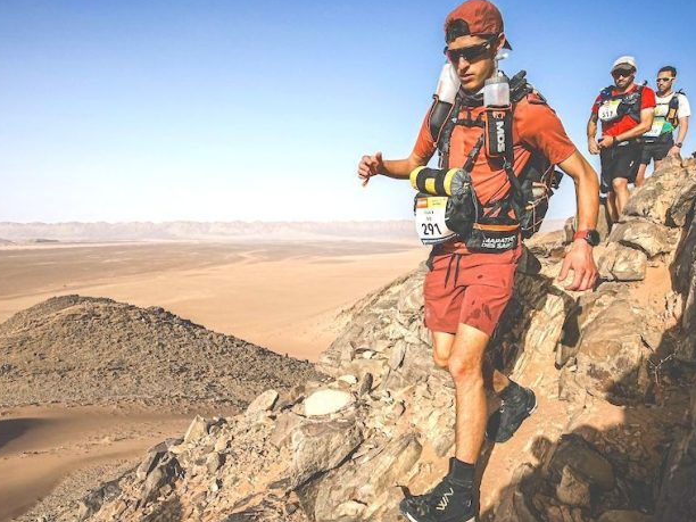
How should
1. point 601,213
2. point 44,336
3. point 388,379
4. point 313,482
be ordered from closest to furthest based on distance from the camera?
point 313,482
point 388,379
point 601,213
point 44,336

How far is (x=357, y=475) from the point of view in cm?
372

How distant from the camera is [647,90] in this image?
6.53 metres

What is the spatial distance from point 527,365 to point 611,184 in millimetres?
4176

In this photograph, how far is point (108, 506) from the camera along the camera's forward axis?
4589 millimetres

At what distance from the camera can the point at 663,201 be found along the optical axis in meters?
5.63

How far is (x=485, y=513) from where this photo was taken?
9.85 feet

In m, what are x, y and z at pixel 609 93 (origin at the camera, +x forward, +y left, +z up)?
(6.86, -3.75, 2.43)

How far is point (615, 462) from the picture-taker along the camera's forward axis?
115 inches

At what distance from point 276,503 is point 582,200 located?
10.7 feet

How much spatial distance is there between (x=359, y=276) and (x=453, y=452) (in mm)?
39615

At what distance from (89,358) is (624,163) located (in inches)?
507

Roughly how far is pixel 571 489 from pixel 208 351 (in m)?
11.8

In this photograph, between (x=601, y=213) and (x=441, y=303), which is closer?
(x=441, y=303)

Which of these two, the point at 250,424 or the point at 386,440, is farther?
the point at 250,424

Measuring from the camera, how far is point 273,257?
7112 cm

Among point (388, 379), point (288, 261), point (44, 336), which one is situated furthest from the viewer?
point (288, 261)

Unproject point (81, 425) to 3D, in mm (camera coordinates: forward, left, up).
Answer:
(8154, 5124, -3163)

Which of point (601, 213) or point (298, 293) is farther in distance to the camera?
point (298, 293)

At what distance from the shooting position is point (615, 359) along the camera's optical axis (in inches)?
143

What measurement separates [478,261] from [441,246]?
323 mm

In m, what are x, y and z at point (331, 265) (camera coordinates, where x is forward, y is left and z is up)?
(55.43, 2.26, -0.55)

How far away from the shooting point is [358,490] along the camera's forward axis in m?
3.59
